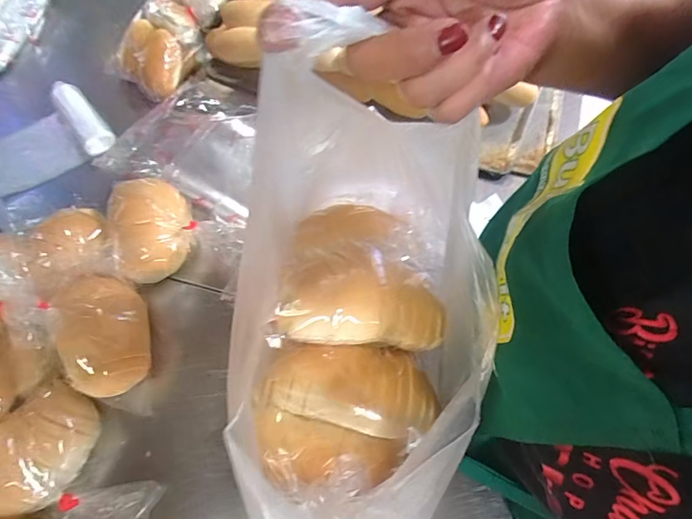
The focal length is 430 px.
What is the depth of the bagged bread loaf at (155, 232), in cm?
50.2
